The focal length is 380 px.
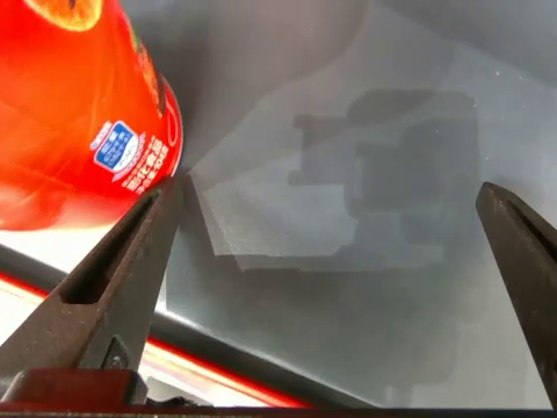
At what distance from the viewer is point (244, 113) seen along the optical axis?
0.452ft

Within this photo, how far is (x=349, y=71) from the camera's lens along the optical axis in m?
0.138

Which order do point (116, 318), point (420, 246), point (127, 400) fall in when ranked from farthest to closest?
point (420, 246)
point (116, 318)
point (127, 400)

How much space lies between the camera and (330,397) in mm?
133

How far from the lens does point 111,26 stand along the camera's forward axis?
0.081 meters

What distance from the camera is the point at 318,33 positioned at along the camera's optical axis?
13.9cm

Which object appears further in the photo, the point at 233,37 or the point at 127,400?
the point at 233,37

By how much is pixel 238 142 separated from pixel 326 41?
0.049 m

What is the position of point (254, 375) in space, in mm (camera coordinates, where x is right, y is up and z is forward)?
(-8, -57, 131)

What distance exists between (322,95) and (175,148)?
54 millimetres

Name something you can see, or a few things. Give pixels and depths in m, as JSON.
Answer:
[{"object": "red can", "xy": [34, 105], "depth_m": 0.071}]

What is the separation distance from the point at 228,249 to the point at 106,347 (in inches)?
2.46

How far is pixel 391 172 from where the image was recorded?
134 millimetres

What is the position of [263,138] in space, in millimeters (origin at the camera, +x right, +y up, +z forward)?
(-5, 25, 136)

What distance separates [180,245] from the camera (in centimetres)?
13.7

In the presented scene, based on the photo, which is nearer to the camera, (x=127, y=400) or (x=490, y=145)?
(x=127, y=400)

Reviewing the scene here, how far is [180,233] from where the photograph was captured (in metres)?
0.137

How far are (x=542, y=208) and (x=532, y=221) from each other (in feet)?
0.162
